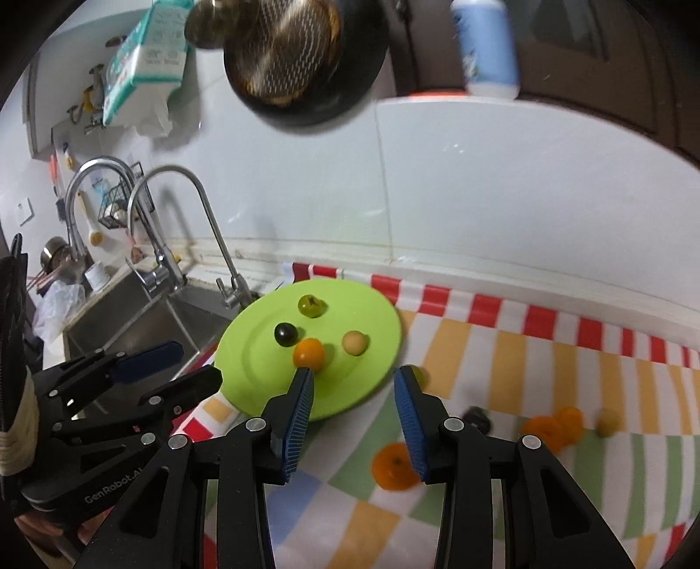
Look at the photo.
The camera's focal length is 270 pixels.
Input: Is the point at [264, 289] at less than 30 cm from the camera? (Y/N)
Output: N
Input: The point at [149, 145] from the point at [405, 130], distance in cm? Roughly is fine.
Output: 61 cm
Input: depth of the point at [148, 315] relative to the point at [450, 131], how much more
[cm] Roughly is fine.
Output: 26 cm
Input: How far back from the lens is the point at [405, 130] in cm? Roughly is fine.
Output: 24 cm
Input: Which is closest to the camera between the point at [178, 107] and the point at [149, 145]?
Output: the point at [178, 107]
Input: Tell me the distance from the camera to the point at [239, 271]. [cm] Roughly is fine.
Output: 50 cm
